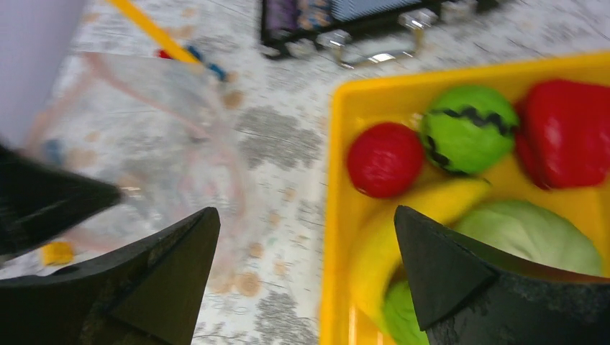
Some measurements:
the banana forward offset from the gripper tips along the approach axis: 2.6 inches
left/right shift for the yellow tray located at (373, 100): 2.8 inches right
L/R offset from the fingertips to the banana: 4.4 inches right
the yellow tray depth along approach from the gripper tips: 7.5 inches
